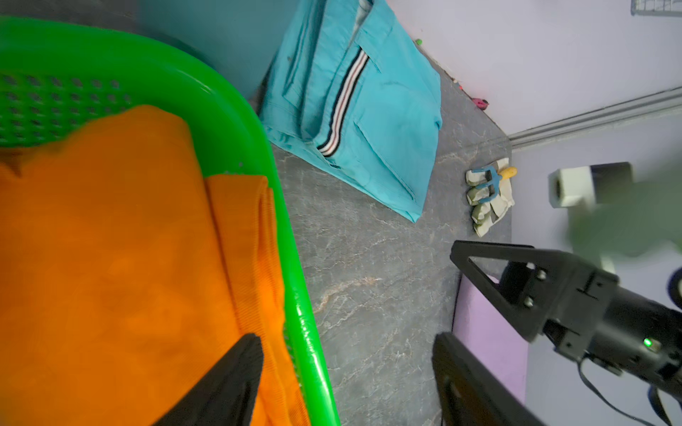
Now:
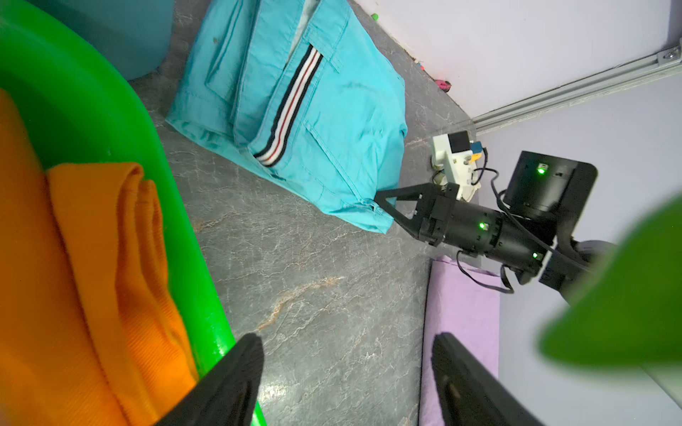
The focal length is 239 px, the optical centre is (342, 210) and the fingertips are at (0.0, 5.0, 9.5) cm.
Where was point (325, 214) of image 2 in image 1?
[368, 220]
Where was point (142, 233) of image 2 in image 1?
[269, 226]
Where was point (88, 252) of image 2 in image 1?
[237, 236]
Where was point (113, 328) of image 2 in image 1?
[250, 289]
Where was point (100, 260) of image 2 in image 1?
[244, 242]
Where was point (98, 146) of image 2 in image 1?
[234, 159]
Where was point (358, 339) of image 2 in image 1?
[390, 338]
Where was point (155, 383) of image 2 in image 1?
[269, 331]
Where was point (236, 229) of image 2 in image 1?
[298, 227]
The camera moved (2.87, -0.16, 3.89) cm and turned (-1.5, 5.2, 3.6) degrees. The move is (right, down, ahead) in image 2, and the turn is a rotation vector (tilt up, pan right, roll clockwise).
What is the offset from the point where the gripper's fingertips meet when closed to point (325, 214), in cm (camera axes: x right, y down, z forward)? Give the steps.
In image 1: (368, 220)
Lens distortion: small
Corrected for the turn = (368, 220) rotated by (1.5, -5.2, -3.6) degrees = (347, 213)
Parallax in x = 347 - 325 = 22 px
Pixels from centre = 347 - 342 = 5 px
Depth = (focal length * move right - pixels from centre * move ahead) / parallax = (239 * 2.87 - 5 * 3.89) / 22 = (685.93 - 19.45) / 22 = 666.48 / 22 = 30.3 cm
Right of the camera = (x - centre x) * depth / focal length = (325 - 342) * 30.3 / 239 = -2.2 cm
Down from the camera = (y - centre y) * depth / focal length = (214 - 210) * 30.3 / 239 = 0.5 cm
Offset = (right, down, depth) - fingertips = (-2.2, 0.5, 30.3) - (0.0, 5.0, 9.5) = (-2.2, -4.5, 20.8) cm
Would the fingertips close on that exact spot? no
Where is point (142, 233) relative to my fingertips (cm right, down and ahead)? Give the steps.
In image 1: (269, 226)
Lens distortion: small
Corrected for the turn = (269, 226) rotated by (1.5, -5.2, -3.6) degrees = (246, 226)
Parallax in x = 246 - 142 = 104 px
Pixels from centre = 246 - 342 = -96 px
Depth = (focal length * move right - pixels from centre * move ahead) / parallax = (239 * 2.87 - (-96) * 3.89) / 104 = (685.93 - (-373.44)) / 104 = 1059.37 / 104 = 10.2 cm
Right of the camera = (x - centre x) * depth / focal length = (142 - 342) * 10.2 / 239 = -8.5 cm
Down from the camera = (y - centre y) * depth / focal length = (233 - 210) * 10.2 / 239 = 1.0 cm
Offset = (right, down, depth) - fingertips = (-8.5, 1.0, 10.2) - (0.0, 5.0, 9.5) = (-8.5, -4.0, 0.7) cm
Would the fingertips close on that exact spot? no
